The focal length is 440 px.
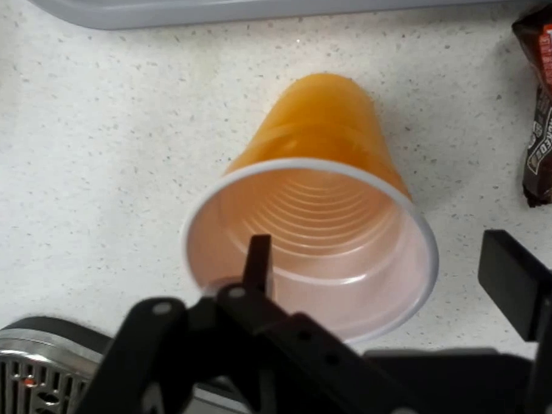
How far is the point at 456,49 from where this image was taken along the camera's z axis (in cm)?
21.9

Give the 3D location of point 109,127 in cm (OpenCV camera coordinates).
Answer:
(-10.2, -4.9, 27.6)

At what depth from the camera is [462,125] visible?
242 mm

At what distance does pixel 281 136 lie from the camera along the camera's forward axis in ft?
0.52

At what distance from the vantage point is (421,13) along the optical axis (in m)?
0.21

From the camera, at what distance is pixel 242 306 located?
0.11 metres

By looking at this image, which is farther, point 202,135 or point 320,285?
point 202,135

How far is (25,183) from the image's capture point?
12.36 inches

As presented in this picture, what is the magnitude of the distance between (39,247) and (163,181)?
13.2 centimetres

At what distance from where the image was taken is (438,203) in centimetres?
27.5

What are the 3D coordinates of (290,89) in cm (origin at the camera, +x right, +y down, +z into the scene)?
(0.8, -6.2, 23.4)

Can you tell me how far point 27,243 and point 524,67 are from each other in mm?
358

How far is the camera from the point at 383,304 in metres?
0.18

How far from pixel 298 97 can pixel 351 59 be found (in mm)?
44

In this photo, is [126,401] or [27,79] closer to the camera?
[126,401]

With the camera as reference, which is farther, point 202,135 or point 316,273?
point 202,135

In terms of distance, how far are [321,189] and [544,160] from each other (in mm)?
117
